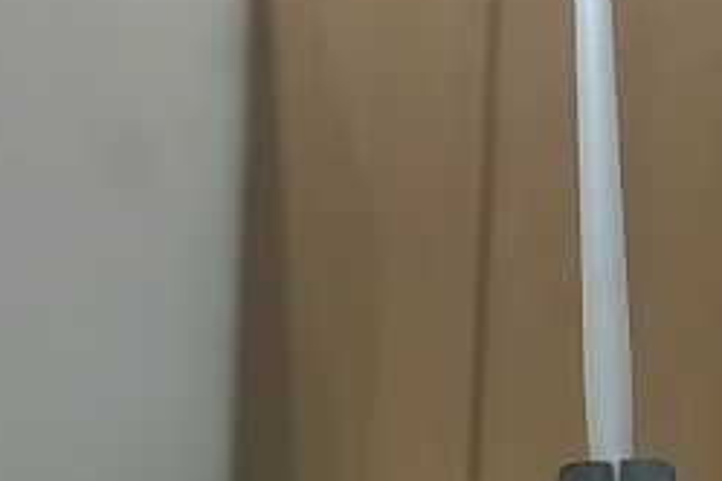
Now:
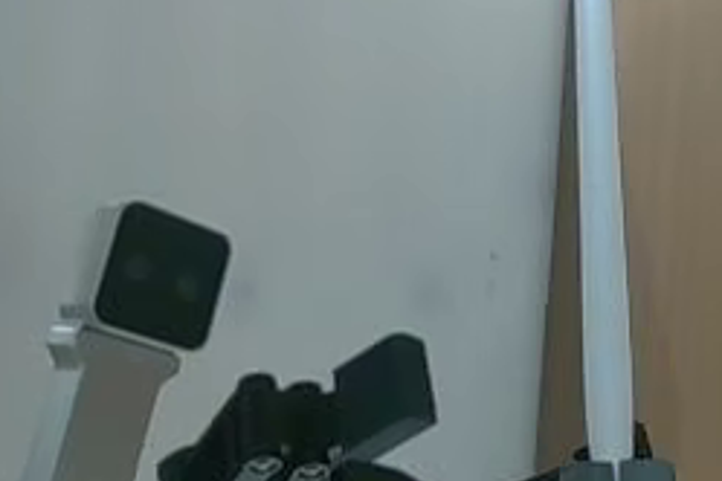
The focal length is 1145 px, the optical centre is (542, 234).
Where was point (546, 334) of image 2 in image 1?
[246, 199]
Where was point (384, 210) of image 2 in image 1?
[71, 76]
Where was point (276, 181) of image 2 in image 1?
out of view
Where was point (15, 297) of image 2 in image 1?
out of view
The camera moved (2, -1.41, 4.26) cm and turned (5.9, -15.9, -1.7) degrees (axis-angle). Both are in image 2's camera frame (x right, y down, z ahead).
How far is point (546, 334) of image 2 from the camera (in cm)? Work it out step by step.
Same point in image 1: (246, 199)
Lens distortion: small
Without the rotation = (246, 199) rotated by (-5.9, 15.9, 1.7) degrees = (569, 313)
Shift in x = 569 - 546 = 23 px
Pixels from centre = 569 - 542 = 27 px
Depth = (focal length * move right - pixels from centre * move ahead) / shift = (1145 * 2 - 27 * 4.26) / 23 = (2290 - 115.02) / 23 = 2174.98 / 23 = 94.6 cm
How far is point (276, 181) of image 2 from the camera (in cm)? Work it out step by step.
Same point in image 1: out of view, so can't triangulate
Estimated depth: about 84.8 cm
